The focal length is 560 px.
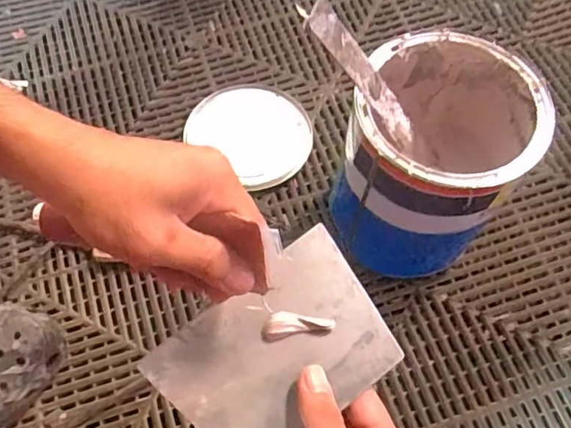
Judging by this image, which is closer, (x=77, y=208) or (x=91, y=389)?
(x=77, y=208)

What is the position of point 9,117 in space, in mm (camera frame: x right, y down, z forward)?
(-135, -47, 269)

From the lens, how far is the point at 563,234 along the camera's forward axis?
631 mm

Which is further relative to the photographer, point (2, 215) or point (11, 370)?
point (2, 215)

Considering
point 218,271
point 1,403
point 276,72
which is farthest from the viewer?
point 276,72

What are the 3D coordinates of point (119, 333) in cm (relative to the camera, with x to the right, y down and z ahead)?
(-17.7, 12.8, 59.1)

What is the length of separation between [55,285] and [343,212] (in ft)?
1.09

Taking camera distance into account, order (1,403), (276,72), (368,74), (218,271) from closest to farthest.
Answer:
1. (218,271)
2. (368,74)
3. (1,403)
4. (276,72)

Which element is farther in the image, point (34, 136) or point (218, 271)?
point (218, 271)

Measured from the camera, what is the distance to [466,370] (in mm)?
577

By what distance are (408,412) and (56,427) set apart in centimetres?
35.0

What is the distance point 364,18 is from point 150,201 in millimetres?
578

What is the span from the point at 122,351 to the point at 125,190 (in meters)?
0.36

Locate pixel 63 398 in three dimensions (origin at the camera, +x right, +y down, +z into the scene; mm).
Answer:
(-226, 188, 563)

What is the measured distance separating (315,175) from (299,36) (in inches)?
8.35

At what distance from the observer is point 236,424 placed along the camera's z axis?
0.32 m

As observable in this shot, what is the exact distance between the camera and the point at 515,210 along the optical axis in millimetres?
645

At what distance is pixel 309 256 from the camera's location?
36.2 centimetres

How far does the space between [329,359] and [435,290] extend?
310 millimetres

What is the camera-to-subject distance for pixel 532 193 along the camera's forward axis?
652 mm

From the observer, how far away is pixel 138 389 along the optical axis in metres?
0.56

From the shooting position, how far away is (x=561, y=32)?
752mm

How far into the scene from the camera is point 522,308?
0.60 m
